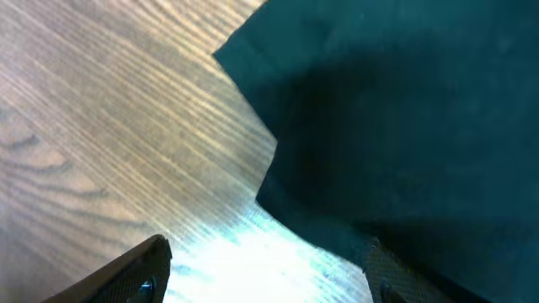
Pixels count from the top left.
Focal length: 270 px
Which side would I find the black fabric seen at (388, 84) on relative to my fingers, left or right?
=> Right.
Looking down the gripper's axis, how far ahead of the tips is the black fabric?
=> About 1.3 inches.
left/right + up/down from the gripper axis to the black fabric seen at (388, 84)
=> 1.8 inches to the right, 2.0 inches up.
